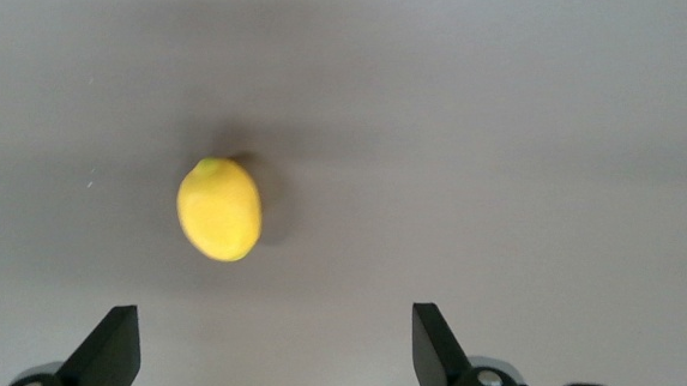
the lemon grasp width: 7 centimetres.
